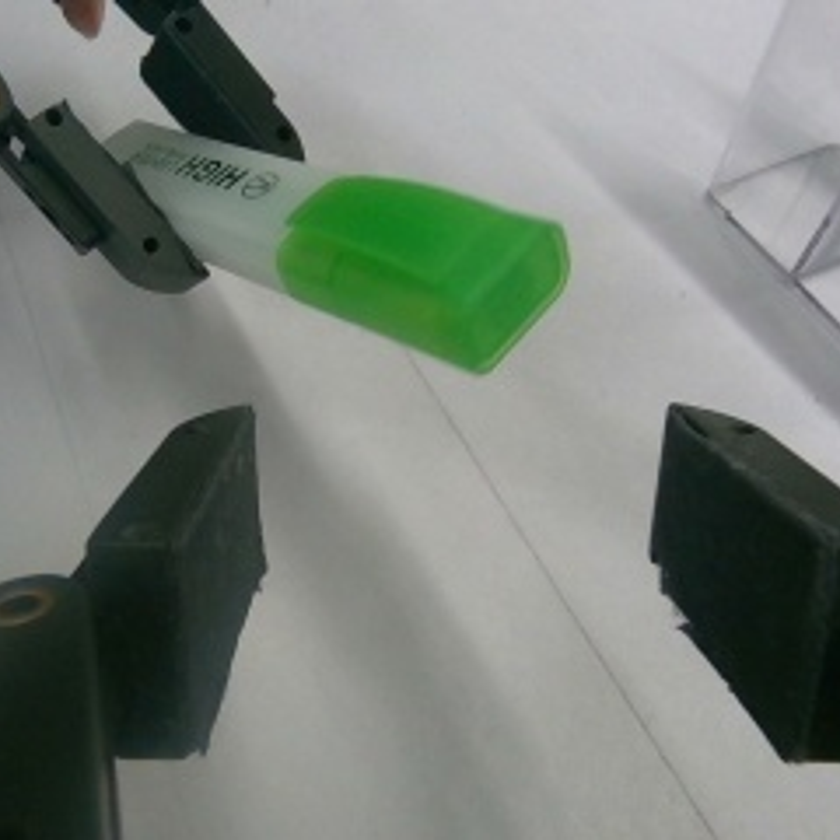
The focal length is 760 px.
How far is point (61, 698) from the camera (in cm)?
5.4
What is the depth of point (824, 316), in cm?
21.6
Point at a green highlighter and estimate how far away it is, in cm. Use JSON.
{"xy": [400, 253], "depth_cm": 10.9}
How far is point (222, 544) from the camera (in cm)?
8.1
